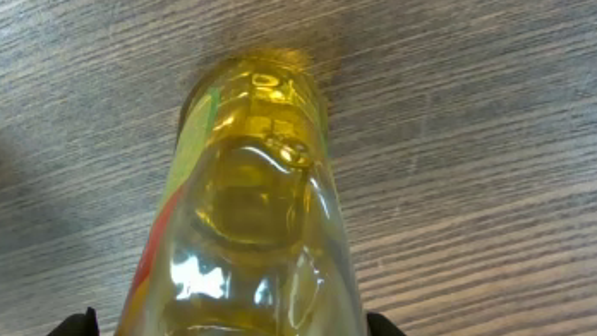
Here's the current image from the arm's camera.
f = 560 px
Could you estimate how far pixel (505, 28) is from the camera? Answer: 0.166 meters
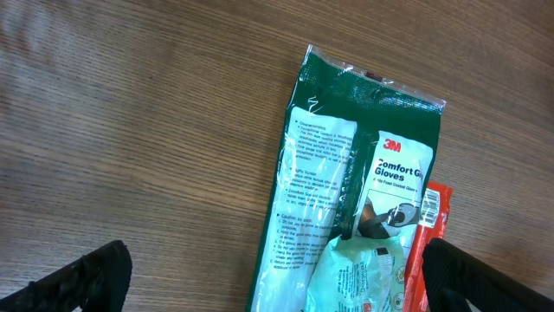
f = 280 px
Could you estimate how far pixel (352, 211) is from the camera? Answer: 0.214 meters
